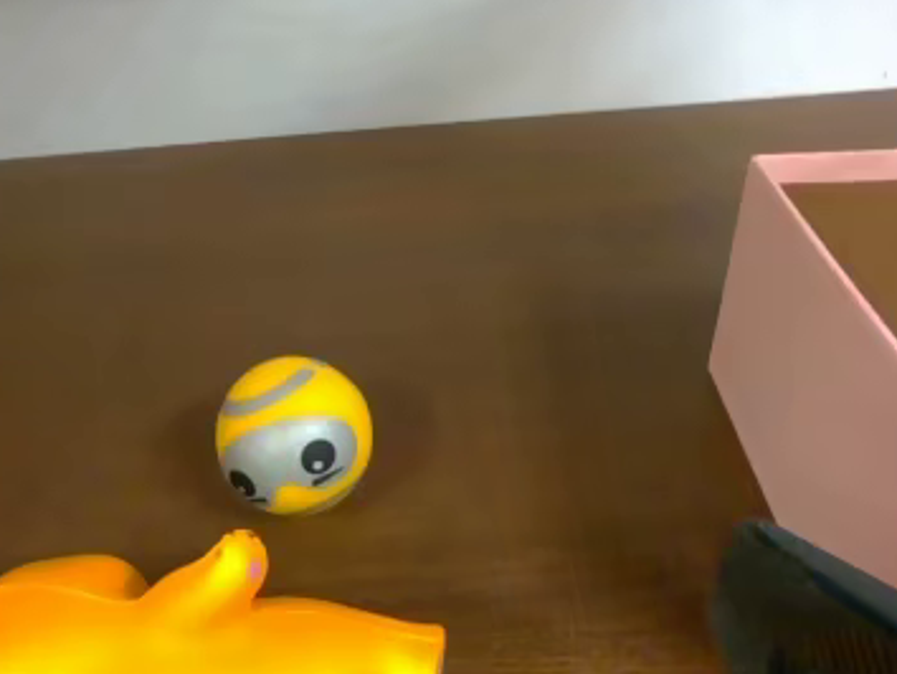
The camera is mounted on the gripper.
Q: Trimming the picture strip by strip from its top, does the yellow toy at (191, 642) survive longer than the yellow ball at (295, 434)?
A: yes
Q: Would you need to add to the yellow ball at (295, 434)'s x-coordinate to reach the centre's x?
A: yes
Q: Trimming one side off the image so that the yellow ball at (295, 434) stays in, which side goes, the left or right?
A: right
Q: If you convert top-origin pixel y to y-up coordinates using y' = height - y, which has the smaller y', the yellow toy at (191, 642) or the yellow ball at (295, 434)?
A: the yellow toy
